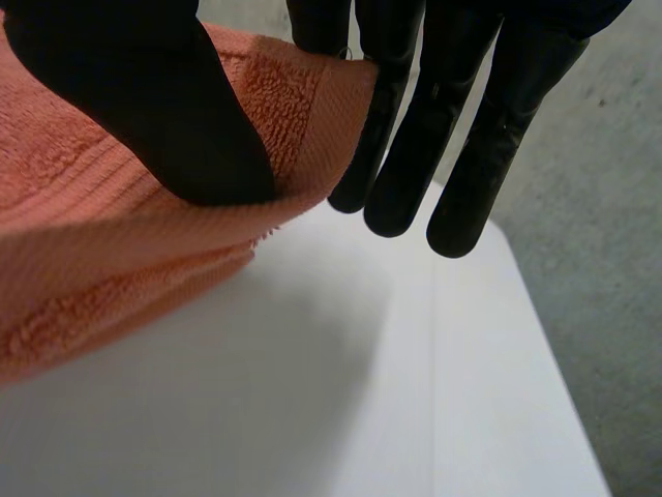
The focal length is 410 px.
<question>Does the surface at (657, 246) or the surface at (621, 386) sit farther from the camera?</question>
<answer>the surface at (621, 386)</answer>
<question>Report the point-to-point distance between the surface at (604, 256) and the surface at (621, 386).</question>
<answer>about 27.3cm</answer>
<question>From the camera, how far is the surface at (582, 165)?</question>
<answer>about 58.8cm</answer>
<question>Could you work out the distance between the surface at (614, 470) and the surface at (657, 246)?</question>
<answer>about 50.5cm</answer>
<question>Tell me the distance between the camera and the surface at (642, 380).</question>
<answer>about 71.5cm</answer>
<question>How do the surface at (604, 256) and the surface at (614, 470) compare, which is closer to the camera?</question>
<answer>the surface at (604, 256)</answer>
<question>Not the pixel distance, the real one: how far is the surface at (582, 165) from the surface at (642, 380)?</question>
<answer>about 42.2cm</answer>
